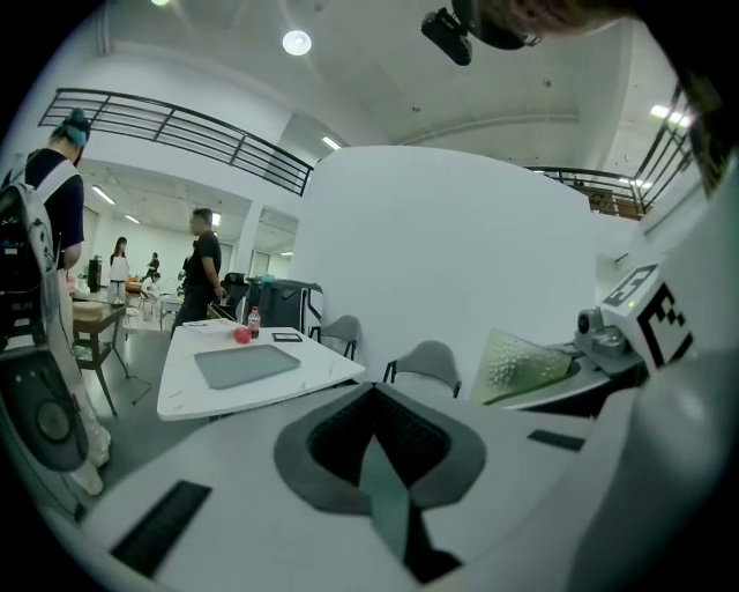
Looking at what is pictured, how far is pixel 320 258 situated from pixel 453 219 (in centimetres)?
180.1

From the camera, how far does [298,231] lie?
9.877ft

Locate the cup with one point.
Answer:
[521, 365]

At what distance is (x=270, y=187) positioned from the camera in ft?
8.64

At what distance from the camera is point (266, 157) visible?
2549 millimetres

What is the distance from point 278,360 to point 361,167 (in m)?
2.57

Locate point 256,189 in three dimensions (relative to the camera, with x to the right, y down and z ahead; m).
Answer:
(-2.000, -1.929, 2.459)

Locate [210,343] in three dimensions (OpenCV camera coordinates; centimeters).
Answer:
(-67.4, 19.1, 57.3)

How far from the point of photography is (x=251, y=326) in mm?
763

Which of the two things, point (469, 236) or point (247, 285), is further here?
point (247, 285)

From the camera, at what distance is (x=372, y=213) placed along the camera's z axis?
6.141ft

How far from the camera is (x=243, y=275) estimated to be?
212.6cm

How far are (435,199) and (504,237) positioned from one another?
688 mm

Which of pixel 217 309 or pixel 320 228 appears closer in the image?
pixel 217 309

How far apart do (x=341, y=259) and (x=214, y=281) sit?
54.47 inches

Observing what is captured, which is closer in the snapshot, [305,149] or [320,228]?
[320,228]

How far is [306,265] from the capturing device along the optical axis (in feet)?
8.68

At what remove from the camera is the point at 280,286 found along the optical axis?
1637 mm
